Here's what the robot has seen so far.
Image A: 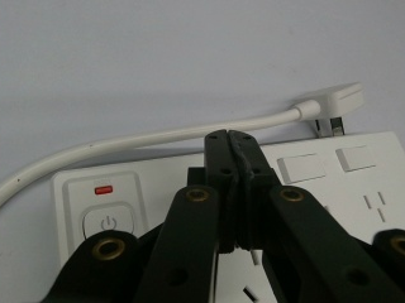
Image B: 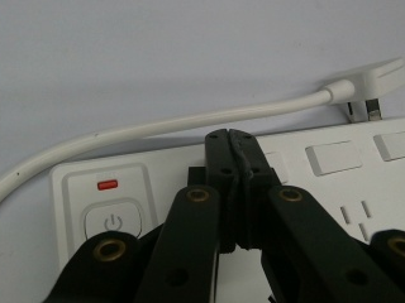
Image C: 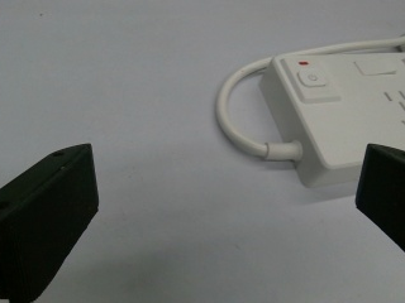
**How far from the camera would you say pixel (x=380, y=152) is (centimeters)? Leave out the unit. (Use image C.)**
8.3

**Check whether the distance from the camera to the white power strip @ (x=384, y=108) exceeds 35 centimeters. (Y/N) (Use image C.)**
N.

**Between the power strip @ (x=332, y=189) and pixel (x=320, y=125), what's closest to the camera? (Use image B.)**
power strip @ (x=332, y=189)

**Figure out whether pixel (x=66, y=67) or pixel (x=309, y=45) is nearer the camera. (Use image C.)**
pixel (x=66, y=67)

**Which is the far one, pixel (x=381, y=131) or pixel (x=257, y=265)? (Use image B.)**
pixel (x=381, y=131)

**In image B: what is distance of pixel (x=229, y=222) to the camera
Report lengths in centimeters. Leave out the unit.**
7.9

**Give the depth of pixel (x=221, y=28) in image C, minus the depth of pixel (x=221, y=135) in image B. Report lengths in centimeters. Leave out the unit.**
12.7

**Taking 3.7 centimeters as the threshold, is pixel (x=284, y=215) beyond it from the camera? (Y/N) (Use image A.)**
Y.

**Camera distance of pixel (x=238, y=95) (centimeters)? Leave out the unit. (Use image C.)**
19.2

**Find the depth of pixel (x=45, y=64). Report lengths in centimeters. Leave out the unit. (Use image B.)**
13.4

